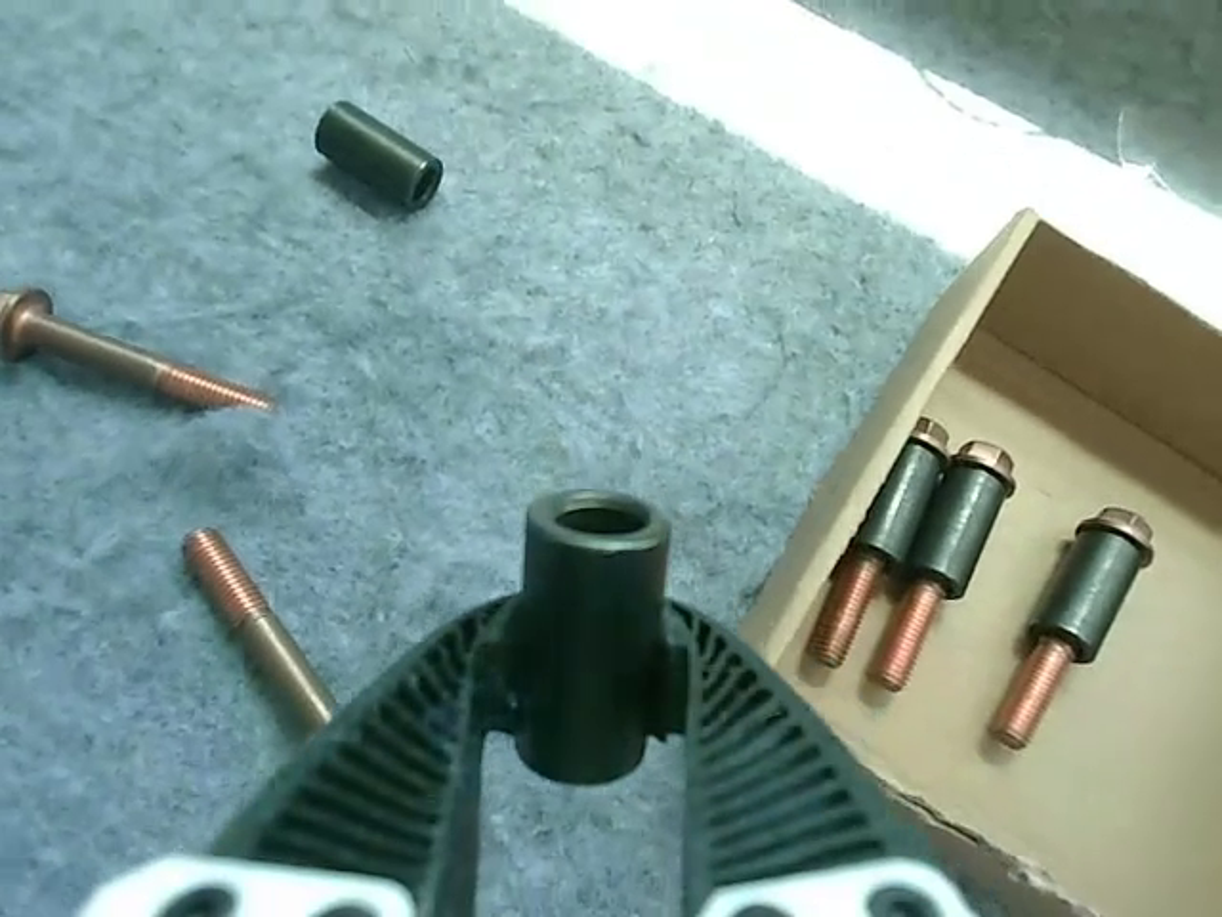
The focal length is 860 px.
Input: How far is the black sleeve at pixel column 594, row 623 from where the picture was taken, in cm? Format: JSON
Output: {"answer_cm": 10.8}
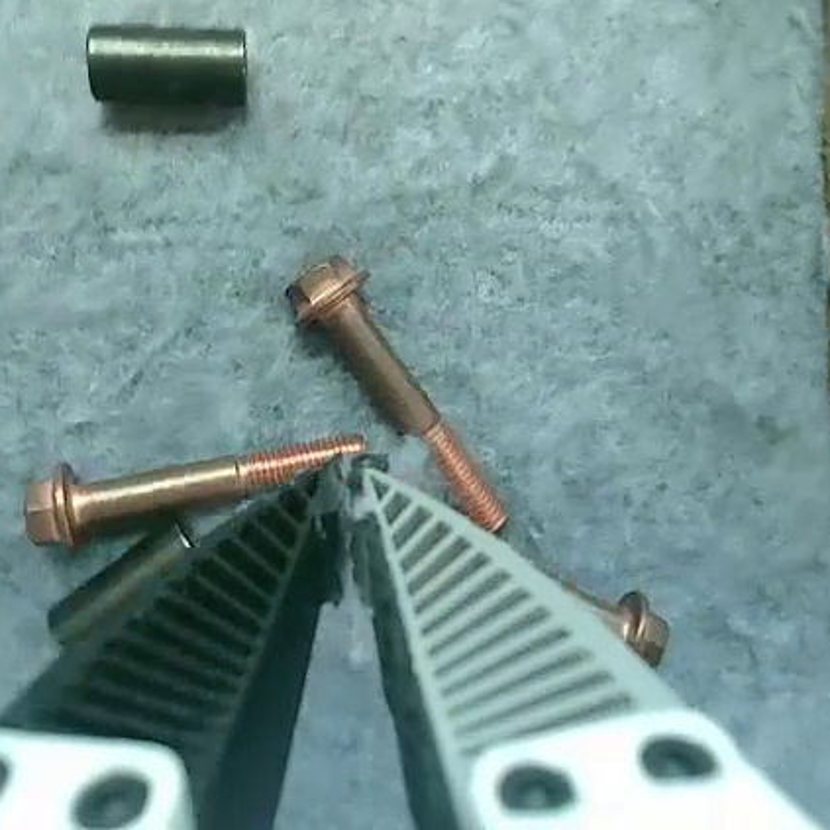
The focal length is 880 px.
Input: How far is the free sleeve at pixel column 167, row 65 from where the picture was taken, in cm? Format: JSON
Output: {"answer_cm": 20.2}
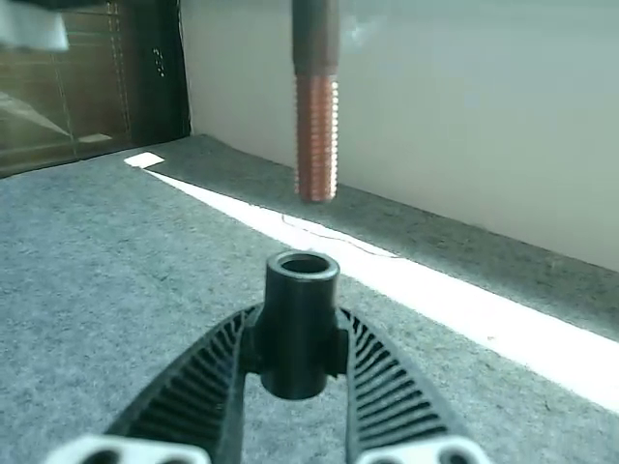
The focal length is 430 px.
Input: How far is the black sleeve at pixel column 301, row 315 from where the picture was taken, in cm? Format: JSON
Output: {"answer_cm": 10.8}
